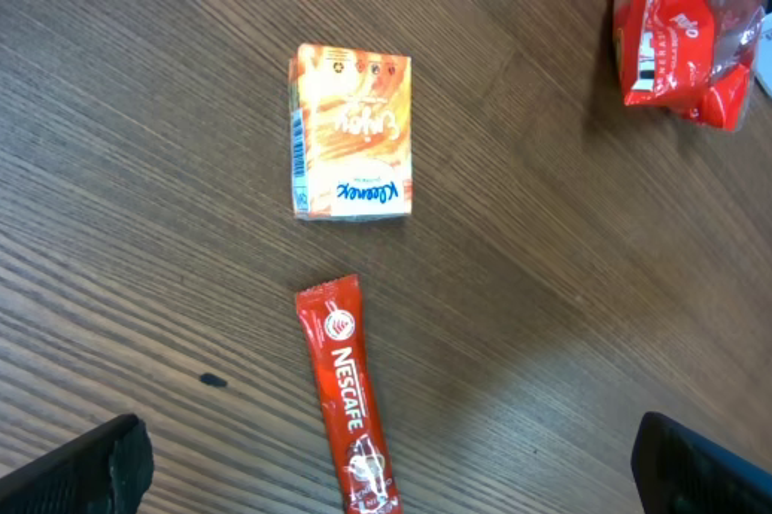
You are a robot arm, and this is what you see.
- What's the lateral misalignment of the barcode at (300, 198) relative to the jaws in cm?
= 4.2 to the left
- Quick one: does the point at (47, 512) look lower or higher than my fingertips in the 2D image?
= lower
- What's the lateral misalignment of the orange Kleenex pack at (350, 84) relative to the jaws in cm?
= 1.8 to the left
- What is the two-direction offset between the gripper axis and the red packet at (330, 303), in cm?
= 3.0 to the left, then 4.8 down
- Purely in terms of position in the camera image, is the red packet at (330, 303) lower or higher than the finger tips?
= higher
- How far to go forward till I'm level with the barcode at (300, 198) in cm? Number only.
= 14.1
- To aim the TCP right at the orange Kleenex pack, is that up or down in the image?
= up
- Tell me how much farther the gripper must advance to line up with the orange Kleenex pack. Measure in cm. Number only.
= 15.6
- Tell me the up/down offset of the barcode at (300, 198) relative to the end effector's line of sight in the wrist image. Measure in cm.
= 0.4 up
